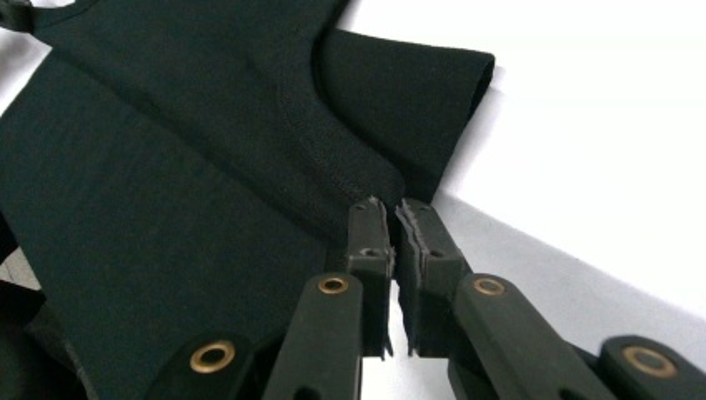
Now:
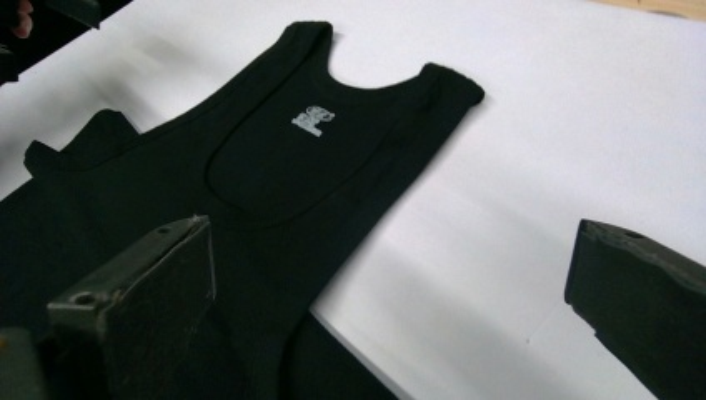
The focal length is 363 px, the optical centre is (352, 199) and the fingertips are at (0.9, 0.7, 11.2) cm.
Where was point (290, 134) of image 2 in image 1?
out of view
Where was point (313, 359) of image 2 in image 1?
[342, 55]
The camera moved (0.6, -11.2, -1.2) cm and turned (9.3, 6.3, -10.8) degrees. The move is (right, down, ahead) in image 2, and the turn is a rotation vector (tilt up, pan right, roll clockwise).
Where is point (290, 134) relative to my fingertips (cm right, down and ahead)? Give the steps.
In image 1: out of view, so can't triangulate
Estimated depth ≈ 26.9 cm
Right of the camera = (x - centre x) * depth / focal length = (290 - 352) * 26.9 / 363 = -4.6 cm
Down from the camera = (y - centre y) * depth / focal length = (134 - 199) * 26.9 / 363 = -4.8 cm
Offset = (right, down, depth) - fingertips = (-4.6, -4.8, 26.9) - (0.9, 0.7, 11.2) = (-5.5, -5.5, 15.7) cm
Between the fingers? no
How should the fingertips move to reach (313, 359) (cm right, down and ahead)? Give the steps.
In image 1: (342, 55)
Lens distortion: small
Without the rotation = (342, 55) rotated by (-9.3, -6.3, 10.8) degrees = (324, 116)
Parallax in y = 116 - 359 = -243 px
Pixels from centre = 116 - 199 = -83 px
Depth = (focal length * move down - pixels from centre * move ahead) / parallax = (363 * (-11.2) - (-83) * (-1.2)) / (-243) = (-4065.6 - 99.6) / (-243) = -4165.2 / (-243) = 17.1 cm
Right of the camera = (x - centre x) * depth / focal length = (313 - 352) * 17.1 / 363 = -1.8 cm
Down from the camera = (y - centre y) * depth / focal length = (359 - 199) * 17.1 / 363 = 7.5 cm
Offset = (right, down, depth) - fingertips = (-1.8, 7.5, 17.1) - (0.9, 0.7, 11.2) = (-2.7, 6.8, 5.9) cm
Between the fingers? no
